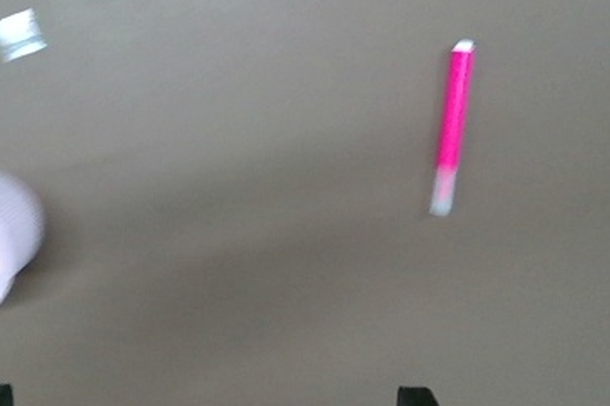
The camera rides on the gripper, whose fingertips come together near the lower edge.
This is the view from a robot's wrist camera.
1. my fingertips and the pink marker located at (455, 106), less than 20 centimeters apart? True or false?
false
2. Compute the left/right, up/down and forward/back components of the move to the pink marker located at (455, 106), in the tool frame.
16.7 centimeters right / 7.1 centimeters up / 33.2 centimeters forward
